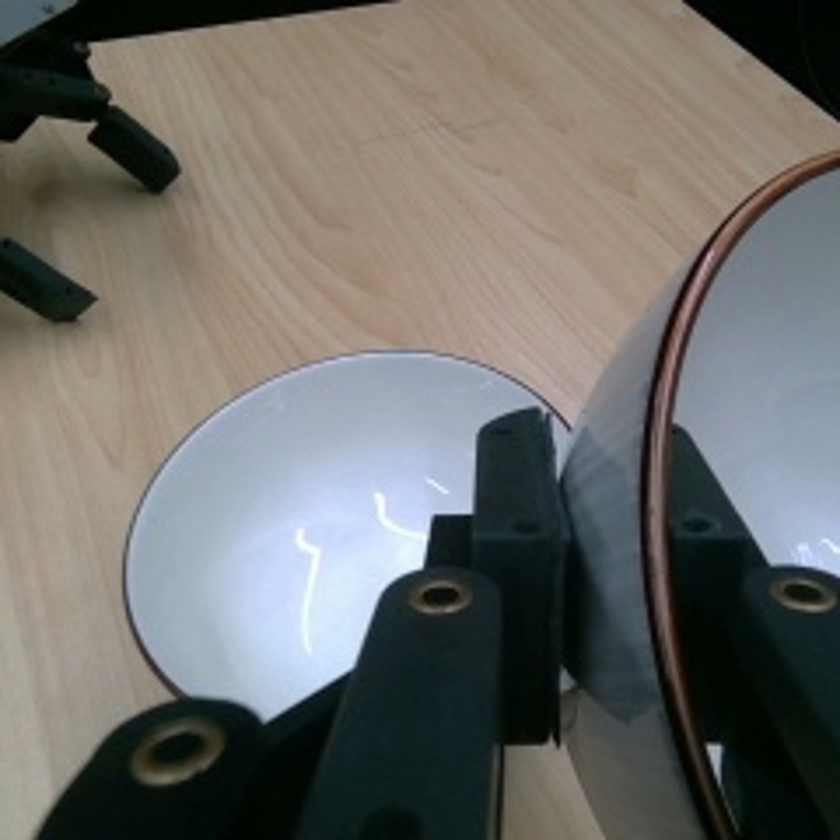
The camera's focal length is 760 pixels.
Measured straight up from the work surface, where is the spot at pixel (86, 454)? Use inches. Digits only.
0.0
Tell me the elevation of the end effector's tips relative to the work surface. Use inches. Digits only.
6.5
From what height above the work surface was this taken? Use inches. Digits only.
10.1
